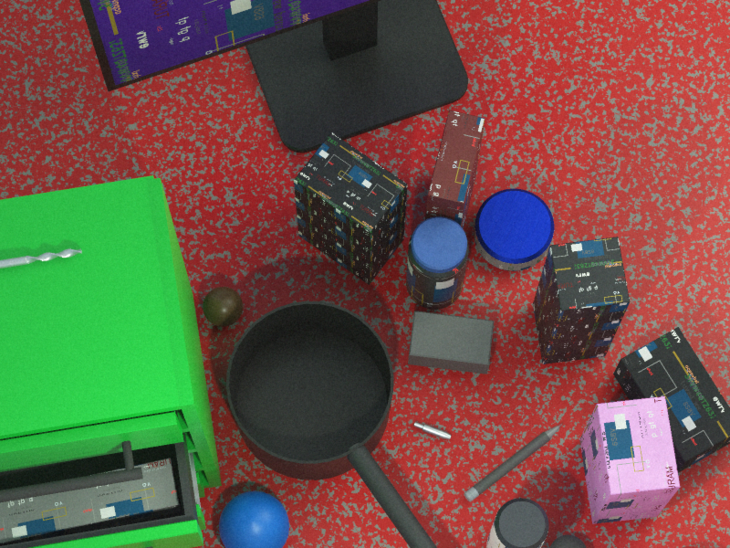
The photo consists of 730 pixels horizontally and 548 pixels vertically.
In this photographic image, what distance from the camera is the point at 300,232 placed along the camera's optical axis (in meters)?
2.13

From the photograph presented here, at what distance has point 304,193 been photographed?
1993mm

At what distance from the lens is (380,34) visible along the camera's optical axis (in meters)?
2.21

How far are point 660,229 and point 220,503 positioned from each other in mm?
560

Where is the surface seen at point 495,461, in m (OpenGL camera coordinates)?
(0.137, -0.197, -2.073)

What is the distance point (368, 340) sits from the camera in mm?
2058

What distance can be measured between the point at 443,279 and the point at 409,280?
2.85 inches

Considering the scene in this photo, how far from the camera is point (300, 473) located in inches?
79.99

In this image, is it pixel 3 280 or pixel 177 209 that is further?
pixel 177 209

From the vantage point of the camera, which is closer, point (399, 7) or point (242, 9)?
point (242, 9)

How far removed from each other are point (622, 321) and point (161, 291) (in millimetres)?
588

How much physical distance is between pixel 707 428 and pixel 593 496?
0.14 metres

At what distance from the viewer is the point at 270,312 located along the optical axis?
6.635 ft

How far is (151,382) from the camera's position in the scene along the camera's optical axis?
172.7cm

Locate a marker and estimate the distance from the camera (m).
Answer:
(510, 464), 2.061 m

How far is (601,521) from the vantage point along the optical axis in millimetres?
2046

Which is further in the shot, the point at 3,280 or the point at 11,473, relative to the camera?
the point at 11,473

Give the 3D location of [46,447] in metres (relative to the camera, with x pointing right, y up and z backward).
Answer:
(-0.279, -0.153, -1.732)

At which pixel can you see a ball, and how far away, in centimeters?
[223,306], 207.9 centimeters
